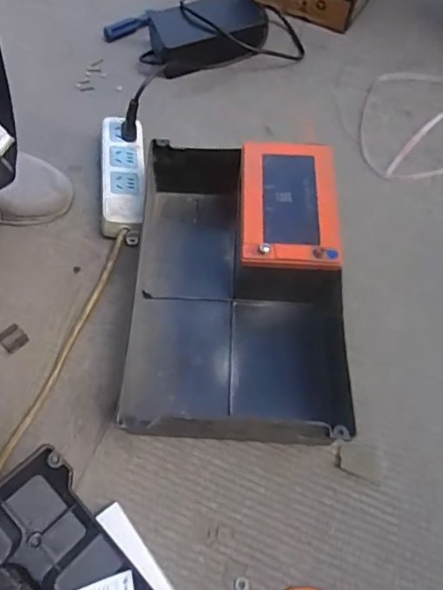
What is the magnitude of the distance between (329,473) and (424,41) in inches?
26.78

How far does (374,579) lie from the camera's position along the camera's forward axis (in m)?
0.472

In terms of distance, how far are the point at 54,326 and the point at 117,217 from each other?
5.67 inches

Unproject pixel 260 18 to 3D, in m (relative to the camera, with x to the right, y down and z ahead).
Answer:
(0.055, -0.396, 0.731)

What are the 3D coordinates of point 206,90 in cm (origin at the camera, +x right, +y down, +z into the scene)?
(-2.2, -29.7, 73.8)

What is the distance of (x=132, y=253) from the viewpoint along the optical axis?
0.610 metres

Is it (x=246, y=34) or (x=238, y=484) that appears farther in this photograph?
(x=246, y=34)

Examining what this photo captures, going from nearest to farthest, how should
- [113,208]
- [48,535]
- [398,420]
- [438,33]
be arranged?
[48,535] → [398,420] → [113,208] → [438,33]

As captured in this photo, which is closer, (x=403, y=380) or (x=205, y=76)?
(x=403, y=380)

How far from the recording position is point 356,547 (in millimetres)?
483

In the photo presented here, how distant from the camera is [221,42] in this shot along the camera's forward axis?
710 mm

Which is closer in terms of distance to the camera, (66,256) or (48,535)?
(48,535)

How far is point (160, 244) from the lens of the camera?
61.4 centimetres

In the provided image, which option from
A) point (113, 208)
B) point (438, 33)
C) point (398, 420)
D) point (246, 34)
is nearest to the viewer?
point (398, 420)

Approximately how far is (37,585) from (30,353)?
0.235 meters

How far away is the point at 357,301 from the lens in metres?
0.590

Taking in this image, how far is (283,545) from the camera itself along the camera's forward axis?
0.481 metres

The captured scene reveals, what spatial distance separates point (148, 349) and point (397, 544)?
30.3 cm

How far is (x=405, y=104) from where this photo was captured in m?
0.746

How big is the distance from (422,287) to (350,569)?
310mm

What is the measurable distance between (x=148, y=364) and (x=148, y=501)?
13.5cm

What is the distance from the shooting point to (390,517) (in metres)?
0.496

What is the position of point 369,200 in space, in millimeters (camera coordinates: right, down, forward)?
(187, -121, 661)
